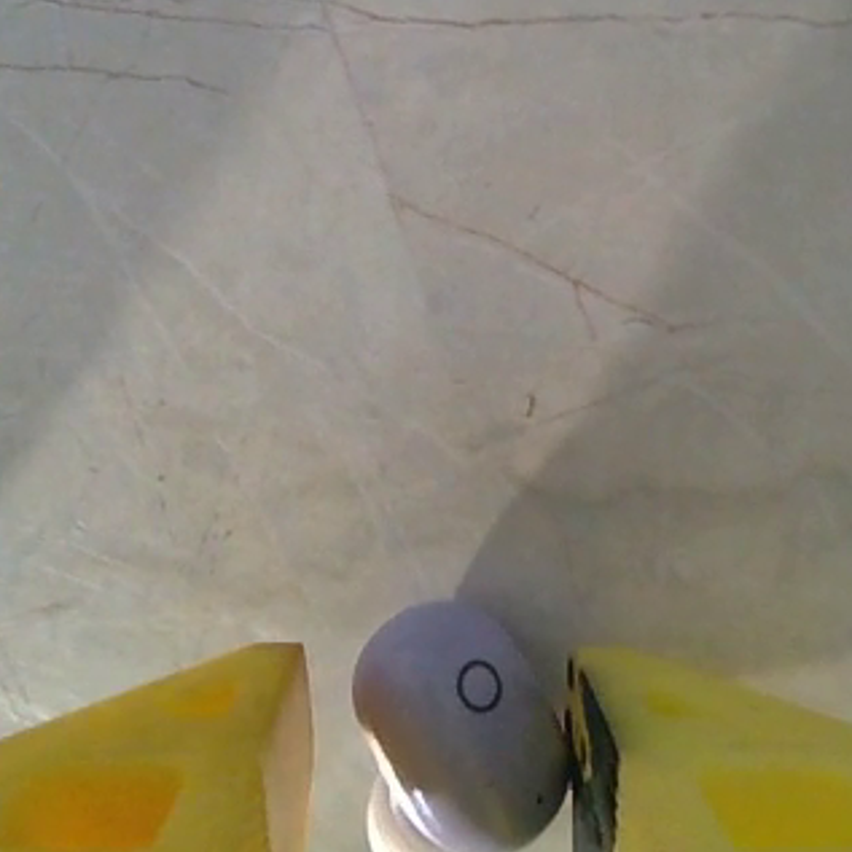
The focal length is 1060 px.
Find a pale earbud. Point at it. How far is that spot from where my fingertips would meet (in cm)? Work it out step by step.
Where the fingertips would meet: at (437, 700), depth ≈ 9.3 cm
Pale earbud: at (460, 743), depth ≈ 8.3 cm
Ahead = object depth - fingertip depth = 8.3 - 9.3 = -1.0 cm
Right of the fingertips ≈ 0.2 cm
Down from the fingertips ≈ 0.0 cm
Total distance = √(ahead² + right² + down²) = √((-1.0)² + 0.2² + 0.0²) = 1.0 cm
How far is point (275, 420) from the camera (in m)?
0.100
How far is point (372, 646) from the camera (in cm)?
9.1
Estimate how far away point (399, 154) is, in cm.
9.2
